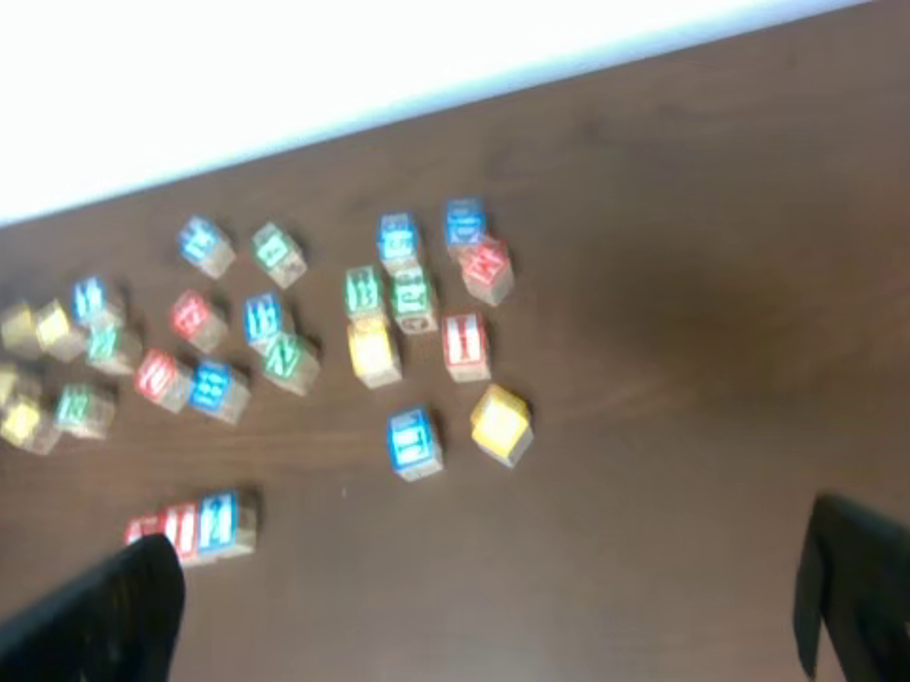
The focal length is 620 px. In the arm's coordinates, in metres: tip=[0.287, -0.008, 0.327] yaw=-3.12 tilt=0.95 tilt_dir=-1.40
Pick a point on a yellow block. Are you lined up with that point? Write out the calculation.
Yellow block: pixel (501, 413)
Going straight down, the gripper lands at: (581, 649)
Offset right in the picture: about -0.043 m
Offset up in the picture: about 0.148 m
Picture right, in the arm's axes = (cos(yaw), sin(yaw)) = (cos(-3.12), sin(-3.12)) = (-1.000, -0.022)
Picture up, in the arm's axes = (-sin(yaw), cos(yaw)) = (0.022, -1.000)
Move = offset right * picture right + offset up * picture up = -0.043 * (-1.000, -0.022) + 0.148 * (0.022, -1.000) = (0.046, -0.147) m
New position = tip + move = (0.287, -0.008) + (0.046, -0.147) = (0.333, -0.155) m
Length of the move = sqrt(0.046^2 + (-0.147)^2) = 0.154 m
Lined up (within 0.02 m)? 0.154 >= 0.02, so no
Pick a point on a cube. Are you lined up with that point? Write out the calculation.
Cube: pixel (416, 455)
Going straight down, the gripper lands at: (581, 649)
Offset right in the picture: about -0.104 m
Offset up in the picture: about 0.122 m
Picture right, in the arm's axes = (cos(yaw), sin(yaw)) = (cos(-3.12), sin(-3.12)) = (-1.000, -0.022)
Picture up, in the arm's axes = (-sin(yaw), cos(yaw)) = (0.022, -1.000)
Move = offset right * picture right + offset up * picture up = -0.104 * (-1.000, -0.022) + 0.122 * (0.022, -1.000) = (0.107, -0.120) m
New position = tip + move = (0.287, -0.008) + (0.107, -0.120) = (0.394, -0.128) m
Length of the move = sqrt(0.107^2 + (-0.120)^2) = 0.161 m
Lined up (within 0.02 m)? 0.161 >= 0.02, so no
